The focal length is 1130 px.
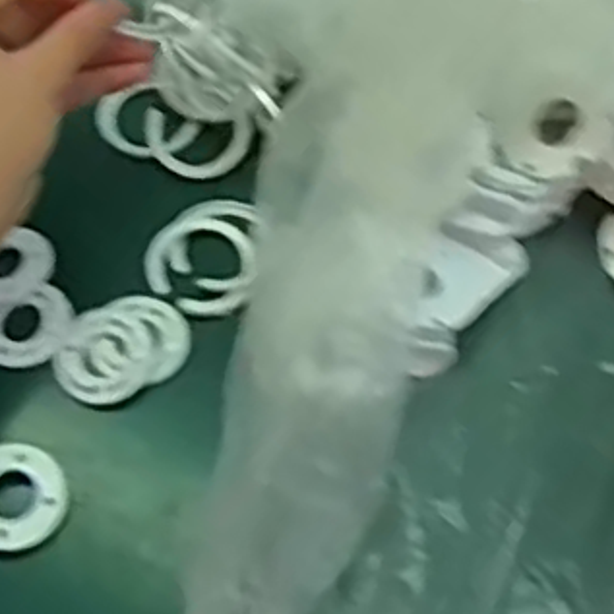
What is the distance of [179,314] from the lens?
52.8 cm

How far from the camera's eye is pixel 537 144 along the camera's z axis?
1.765 feet

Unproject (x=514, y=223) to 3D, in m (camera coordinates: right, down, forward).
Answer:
(0.096, -0.039, 0.533)

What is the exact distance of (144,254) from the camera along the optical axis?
0.54 meters

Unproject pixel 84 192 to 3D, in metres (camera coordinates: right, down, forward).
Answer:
(-0.117, -0.060, 0.582)

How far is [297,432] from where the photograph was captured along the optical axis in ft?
1.51

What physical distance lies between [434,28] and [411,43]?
0.02 m

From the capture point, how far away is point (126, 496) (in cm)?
48.6

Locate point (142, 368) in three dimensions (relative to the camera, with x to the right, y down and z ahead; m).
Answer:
(-0.074, 0.028, 0.510)

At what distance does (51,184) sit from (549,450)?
0.28 m

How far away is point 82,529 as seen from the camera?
18.88 inches

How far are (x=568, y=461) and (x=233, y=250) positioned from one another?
0.18m

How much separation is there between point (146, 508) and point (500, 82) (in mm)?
255

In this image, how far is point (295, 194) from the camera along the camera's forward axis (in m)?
0.49

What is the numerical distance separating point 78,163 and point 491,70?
0.22m

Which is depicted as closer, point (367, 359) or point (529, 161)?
point (367, 359)

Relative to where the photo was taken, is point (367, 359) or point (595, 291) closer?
point (367, 359)

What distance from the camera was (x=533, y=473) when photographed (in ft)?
1.62

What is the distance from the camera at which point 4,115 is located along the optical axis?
46.7 cm

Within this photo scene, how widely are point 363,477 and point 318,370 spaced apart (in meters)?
0.05

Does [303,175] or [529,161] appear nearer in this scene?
[303,175]
